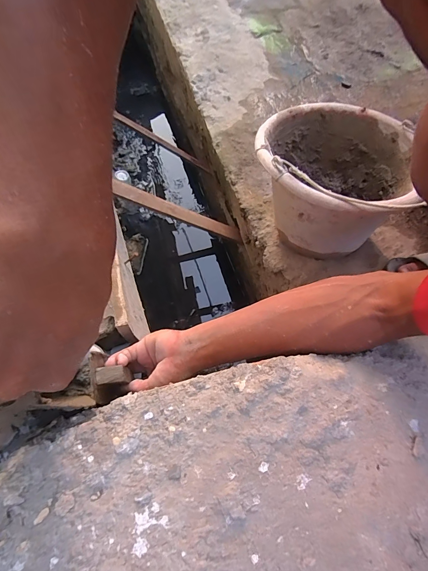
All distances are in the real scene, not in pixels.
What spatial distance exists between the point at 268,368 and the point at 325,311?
93mm

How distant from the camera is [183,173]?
112.9cm

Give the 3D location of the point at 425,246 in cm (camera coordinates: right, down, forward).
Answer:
(37.1, -6.8, 53.1)

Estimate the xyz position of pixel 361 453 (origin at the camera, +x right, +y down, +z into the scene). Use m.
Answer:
(0.141, 0.160, 0.284)

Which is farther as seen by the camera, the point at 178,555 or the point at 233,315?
the point at 233,315

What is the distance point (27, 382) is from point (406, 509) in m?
0.33

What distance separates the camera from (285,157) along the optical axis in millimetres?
548

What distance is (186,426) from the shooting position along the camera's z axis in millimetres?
284

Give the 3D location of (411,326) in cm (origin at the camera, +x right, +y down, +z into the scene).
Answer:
(19.8, 4.1, 30.1)

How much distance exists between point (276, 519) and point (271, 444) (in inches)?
2.20

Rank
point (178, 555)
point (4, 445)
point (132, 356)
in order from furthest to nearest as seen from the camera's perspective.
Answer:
point (132, 356) > point (4, 445) > point (178, 555)

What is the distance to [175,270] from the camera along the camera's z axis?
4.530ft

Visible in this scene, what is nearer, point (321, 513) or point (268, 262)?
point (321, 513)

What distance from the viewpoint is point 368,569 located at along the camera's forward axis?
9.44 inches

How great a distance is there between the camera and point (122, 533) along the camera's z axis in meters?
0.25

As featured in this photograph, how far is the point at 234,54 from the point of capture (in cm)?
85.0

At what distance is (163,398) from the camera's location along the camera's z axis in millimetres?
303

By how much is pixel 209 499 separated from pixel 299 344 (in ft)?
0.58

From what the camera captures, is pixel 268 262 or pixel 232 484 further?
pixel 268 262

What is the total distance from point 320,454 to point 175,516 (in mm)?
133

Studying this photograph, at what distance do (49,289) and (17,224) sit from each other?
0.102 ft

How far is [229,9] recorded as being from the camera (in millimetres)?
956

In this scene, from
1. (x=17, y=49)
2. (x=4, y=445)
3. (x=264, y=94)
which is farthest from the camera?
(x=264, y=94)
